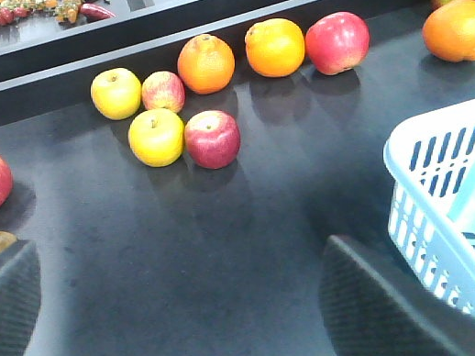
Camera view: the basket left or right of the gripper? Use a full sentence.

In the photo, the basket is found to the right of the gripper.

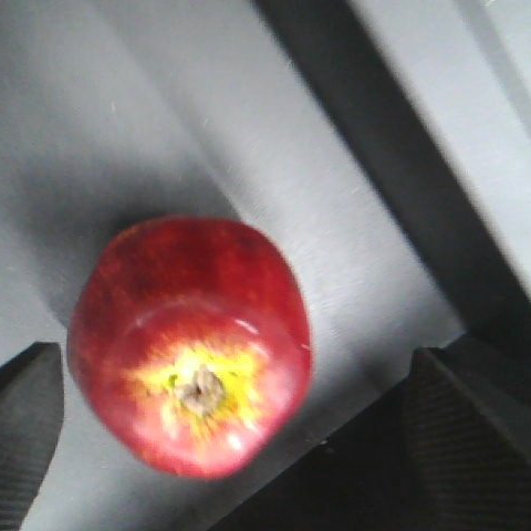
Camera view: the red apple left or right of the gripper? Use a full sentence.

In the photo, the red apple is found to the left of the gripper.

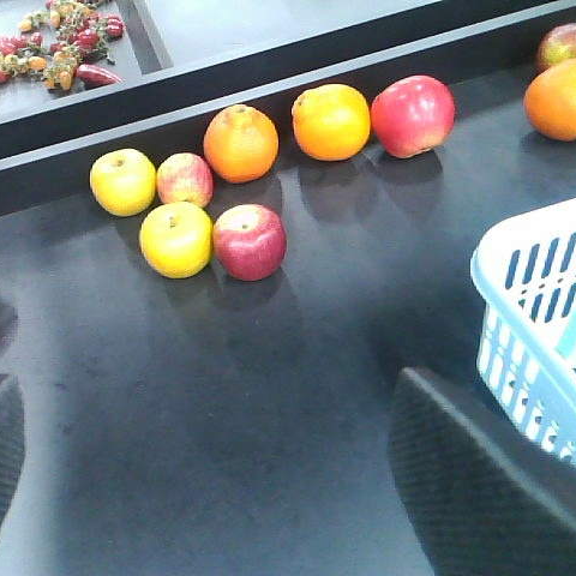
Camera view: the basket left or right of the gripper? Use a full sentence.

In the photo, the basket is found to the right of the gripper.

